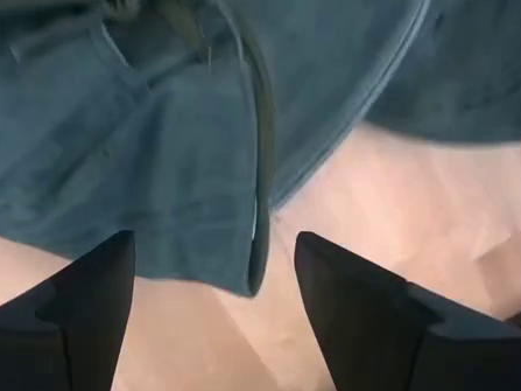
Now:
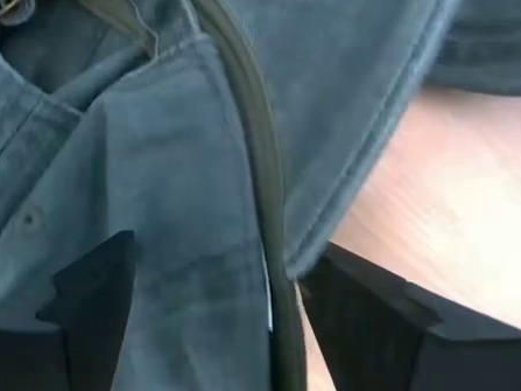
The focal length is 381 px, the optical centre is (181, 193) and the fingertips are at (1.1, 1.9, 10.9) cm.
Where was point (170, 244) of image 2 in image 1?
[193, 187]
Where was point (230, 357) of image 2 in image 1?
[226, 259]
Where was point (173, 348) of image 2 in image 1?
[184, 249]
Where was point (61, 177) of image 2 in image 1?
[132, 130]
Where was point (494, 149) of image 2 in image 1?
[381, 164]
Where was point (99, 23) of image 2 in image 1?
[168, 28]
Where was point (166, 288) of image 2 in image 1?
[185, 212]
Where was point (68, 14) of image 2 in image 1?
[148, 16]
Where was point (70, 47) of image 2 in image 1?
[147, 39]
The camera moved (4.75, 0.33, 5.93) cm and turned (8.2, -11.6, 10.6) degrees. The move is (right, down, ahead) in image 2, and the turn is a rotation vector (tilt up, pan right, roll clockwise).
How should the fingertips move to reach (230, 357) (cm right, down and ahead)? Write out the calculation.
Same point in image 1: (226, 259)
Lens distortion: small
With the camera's turn undone = (226, 259) rotated by (-8.2, 11.6, -10.6) degrees = (328, 304)
Disparity in x = 328 − 230 = 98 px
Pixels from centre = 328 − 181 = 147 px
Depth = (focal length × move right − pixels from centre × move ahead) / disparity = (381 × 4.75 − 147 × 5.93) / 98 = (1809.75 − 871.71) / 98 = 938.04 / 98 = 9.6 cm
Right of the camera = (x − centre x) × depth / focal length = (230 − 181) × 9.6 / 381 = 1.2 cm
Down from the camera = (y − centre y) × depth / focal length = (357 − 193) × 9.6 / 381 = 4.1 cm
Offset = (right, down, depth) − fingertips = (1.2, 4.1, 9.6) − (1.1, 1.9, 10.9) = (0.1, 2.2, -1.3) cm
Between the fingers? maybe
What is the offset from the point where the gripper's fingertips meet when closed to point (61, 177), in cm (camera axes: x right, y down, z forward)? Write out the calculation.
Same point in image 1: (132, 130)
Lens distortion: small
With the camera's turn undone = (132, 130) rotated by (-8.2, 11.6, -10.6) degrees = (204, 188)
Disparity in x = 204 − 61 = 143 px
Pixels from centre = 204 − 181 = 23 px
Depth = (focal length × move right − pixels from centre × move ahead) / disparity = (381 × 4.75 − 23 × 5.93) / 143 = (1809.75 − 136.39) / 143 = 1673.36 / 143 = 11.7 cm
Right of the camera = (x − centre x) × depth / focal length = (61 − 181) × 11.7 / 381 = -3.7 cm
Down from the camera = (y − centre y) × depth / focal length = (177 − 193) × 11.7 / 381 = -0.5 cm
Offset = (right, down, depth) − fingertips = (-3.7, -0.5, 11.7) − (1.1, 1.9, 10.9) = (-4.8, -2.4, 0.8) cm
Between the fingers? no
